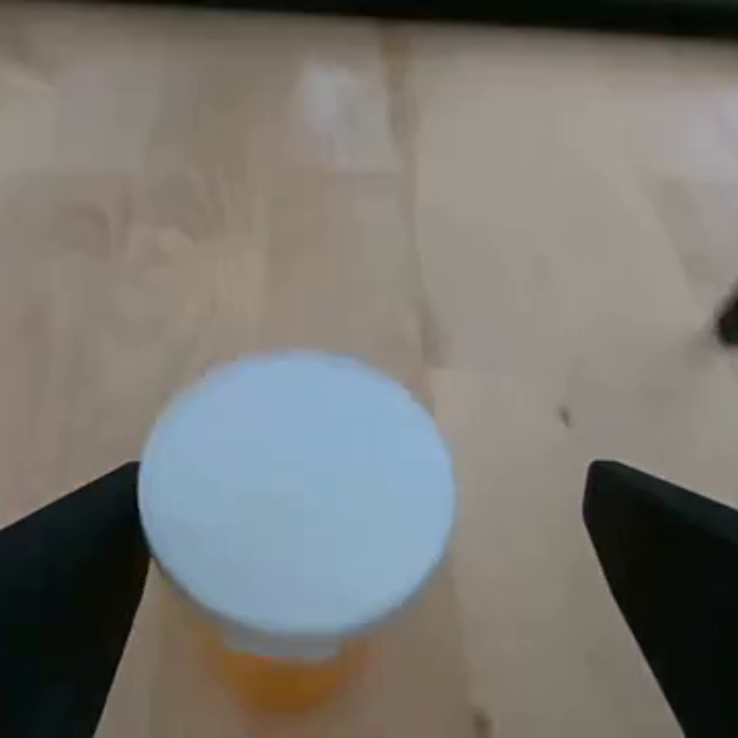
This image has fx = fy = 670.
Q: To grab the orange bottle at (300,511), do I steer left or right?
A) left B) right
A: A
